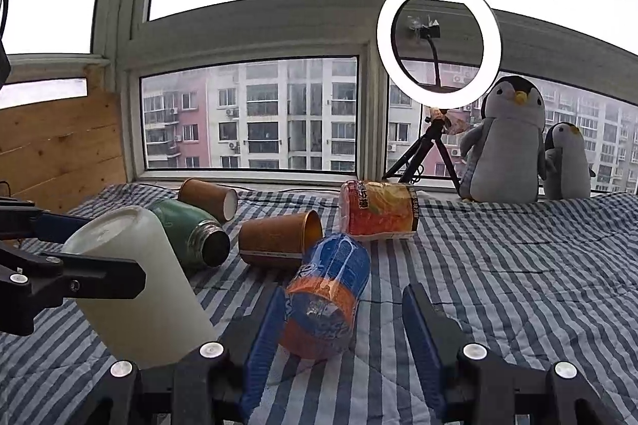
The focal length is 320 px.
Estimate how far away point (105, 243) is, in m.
0.12
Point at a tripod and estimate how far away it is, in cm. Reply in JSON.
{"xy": [430, 138], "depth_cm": 59.8}
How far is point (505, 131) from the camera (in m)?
0.58
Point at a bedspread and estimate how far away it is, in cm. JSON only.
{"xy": [606, 284], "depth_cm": 29.5}
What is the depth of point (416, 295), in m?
0.11
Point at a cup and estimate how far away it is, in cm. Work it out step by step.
Position in the image: (279, 240)
Endpoints: (277, 217), (285, 268)
Size in pixels = sqrt((285 - 277)^2 + (268 - 217)^2) = 52 px
Actual size: about 5.7 cm
Distance = focal length * actual size / size in pixels = 320 * 5.7 / 52 = 35.1 cm
